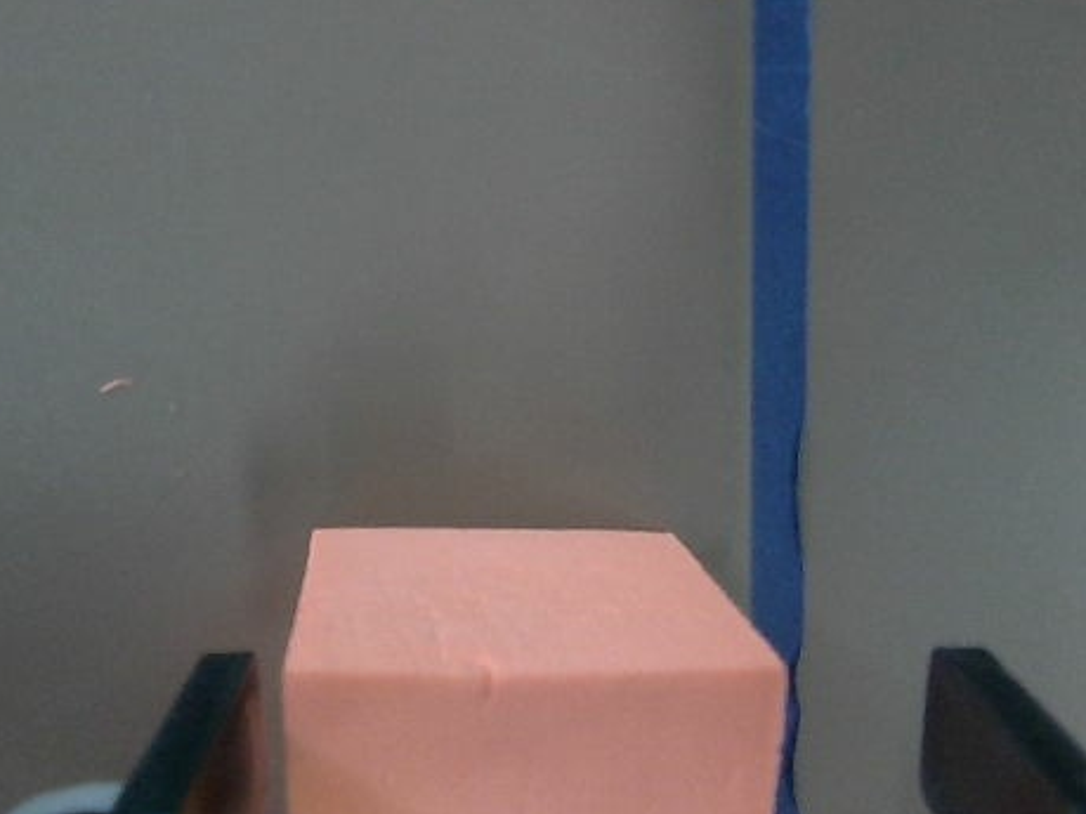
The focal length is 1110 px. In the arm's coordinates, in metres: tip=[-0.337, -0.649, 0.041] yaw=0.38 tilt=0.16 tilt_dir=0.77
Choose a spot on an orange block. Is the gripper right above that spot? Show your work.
Orange block: pixel (534, 716)
Going straight down, the gripper lands at: (589, 683)
Error right in the picture: about -0.012 m
Error up in the picture: about 0.007 m (measured in the arm's xy plane; from this camera angle, the point appears below the landing spot)
Picture right, in the arm's axes = (cos(yaw), sin(yaw)) = (cos(0.38), sin(0.38)) = (0.929, 0.371)
Picture up, in the arm's axes = (-sin(yaw), cos(yaw)) = (-0.371, 0.929)
Move = error right * picture right + error up * picture up = -0.012 * (0.929, 0.371) + 0.007 * (-0.371, 0.929) = (-0.014, 0.002) m
Target = tip + move = (-0.337, -0.649) + (-0.014, 0.002) = (-0.351, -0.647) m
Length of the move = sqrt((-0.014)^2 + 0.002^2) = 0.014 m
Lined up (within 0.02 m)? 0.014 < 0.02, so yes
